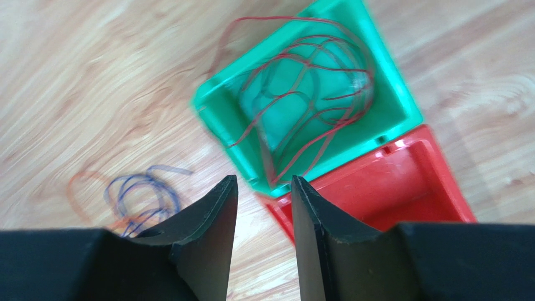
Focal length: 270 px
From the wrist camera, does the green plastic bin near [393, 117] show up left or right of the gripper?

right

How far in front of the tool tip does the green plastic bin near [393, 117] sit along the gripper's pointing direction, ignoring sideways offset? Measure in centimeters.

around 8.1 cm

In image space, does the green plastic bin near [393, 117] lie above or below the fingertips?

above

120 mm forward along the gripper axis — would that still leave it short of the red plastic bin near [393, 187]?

nope

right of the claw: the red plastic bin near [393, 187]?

yep

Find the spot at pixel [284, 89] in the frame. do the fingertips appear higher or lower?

lower

